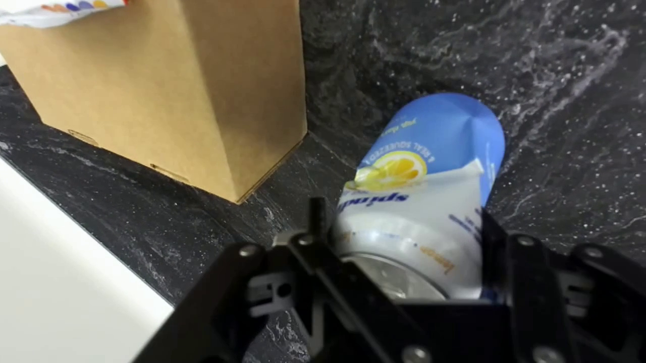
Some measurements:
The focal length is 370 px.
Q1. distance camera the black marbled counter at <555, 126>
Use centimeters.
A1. 18.8 centimeters

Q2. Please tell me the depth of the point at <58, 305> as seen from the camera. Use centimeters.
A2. 37.3 centimeters

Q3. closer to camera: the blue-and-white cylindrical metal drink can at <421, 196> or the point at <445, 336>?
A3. the point at <445, 336>

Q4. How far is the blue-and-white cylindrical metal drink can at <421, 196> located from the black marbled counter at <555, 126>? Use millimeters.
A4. 99 millimeters

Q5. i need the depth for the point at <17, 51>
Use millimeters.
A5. 263 millimeters

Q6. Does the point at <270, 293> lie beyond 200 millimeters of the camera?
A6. no

